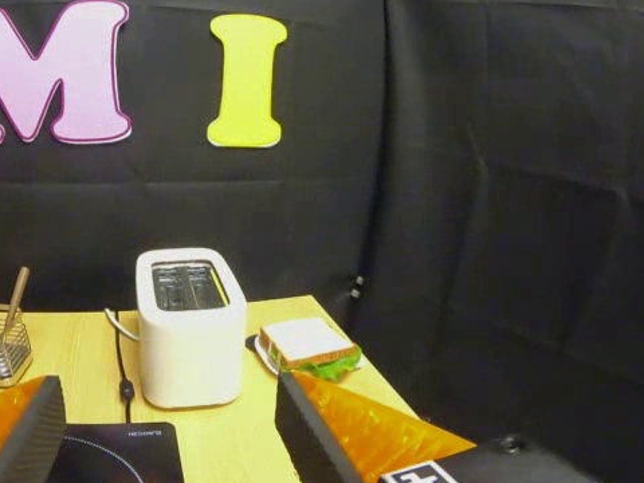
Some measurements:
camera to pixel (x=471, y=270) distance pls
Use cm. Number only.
94.8
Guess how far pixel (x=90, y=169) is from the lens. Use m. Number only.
0.731
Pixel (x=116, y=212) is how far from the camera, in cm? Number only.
78.6
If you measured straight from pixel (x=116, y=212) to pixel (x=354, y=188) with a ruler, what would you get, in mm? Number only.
573
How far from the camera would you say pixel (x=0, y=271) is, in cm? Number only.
69.8
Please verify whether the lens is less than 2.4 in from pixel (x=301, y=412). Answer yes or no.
no
